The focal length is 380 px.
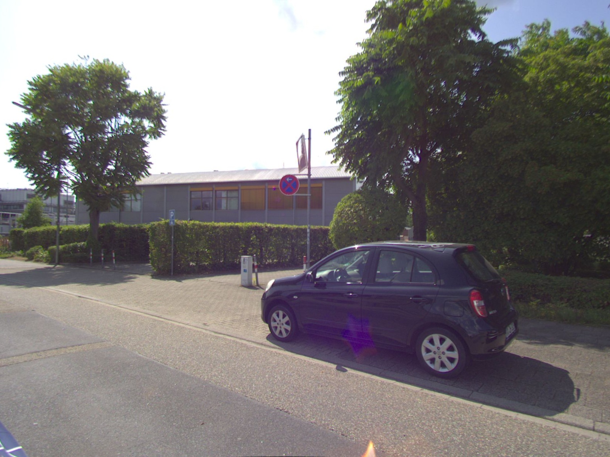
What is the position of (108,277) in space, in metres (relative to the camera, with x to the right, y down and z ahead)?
(-9.16, 2.20, 17.27)

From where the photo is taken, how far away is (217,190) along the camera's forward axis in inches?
1465

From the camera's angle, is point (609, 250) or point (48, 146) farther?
point (48, 146)

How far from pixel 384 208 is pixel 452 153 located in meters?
5.32

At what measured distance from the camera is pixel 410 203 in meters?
12.4

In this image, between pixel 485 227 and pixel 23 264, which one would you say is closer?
pixel 485 227

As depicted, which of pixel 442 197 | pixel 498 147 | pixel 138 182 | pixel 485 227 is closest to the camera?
pixel 498 147

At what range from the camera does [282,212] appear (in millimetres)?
35818

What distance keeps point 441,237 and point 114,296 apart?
34.0 ft

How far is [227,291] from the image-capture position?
38.4ft

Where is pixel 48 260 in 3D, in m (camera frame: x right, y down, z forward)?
(-15.65, 1.90, 22.42)

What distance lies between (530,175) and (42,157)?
2175 centimetres

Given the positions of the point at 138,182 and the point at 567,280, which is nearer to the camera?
the point at 567,280

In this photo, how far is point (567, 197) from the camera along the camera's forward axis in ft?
29.9

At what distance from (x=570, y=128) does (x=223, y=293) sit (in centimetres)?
993

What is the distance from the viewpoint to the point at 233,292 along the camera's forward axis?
11552 millimetres

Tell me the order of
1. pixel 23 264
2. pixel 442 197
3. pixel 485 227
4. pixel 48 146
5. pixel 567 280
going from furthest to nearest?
pixel 23 264, pixel 48 146, pixel 442 197, pixel 485 227, pixel 567 280

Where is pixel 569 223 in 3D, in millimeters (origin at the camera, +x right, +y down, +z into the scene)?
(5914, -113, 8879)

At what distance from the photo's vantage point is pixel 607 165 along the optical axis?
8376 millimetres

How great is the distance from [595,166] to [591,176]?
0.74 feet

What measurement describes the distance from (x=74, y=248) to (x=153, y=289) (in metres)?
16.0

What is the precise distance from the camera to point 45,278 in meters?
17.2

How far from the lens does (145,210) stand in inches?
1531
